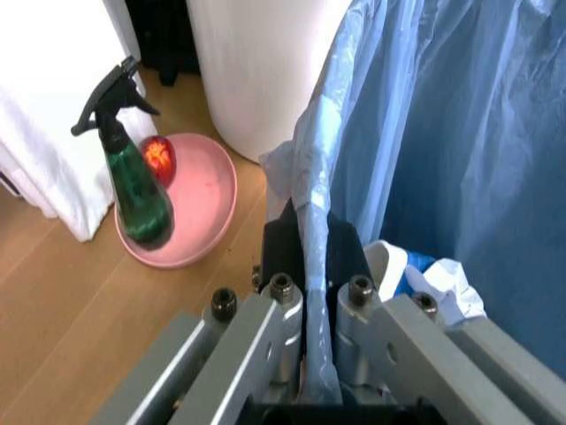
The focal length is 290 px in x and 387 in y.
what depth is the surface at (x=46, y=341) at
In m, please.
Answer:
approximately 0.419m
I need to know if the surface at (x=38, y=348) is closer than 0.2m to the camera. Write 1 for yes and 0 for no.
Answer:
0
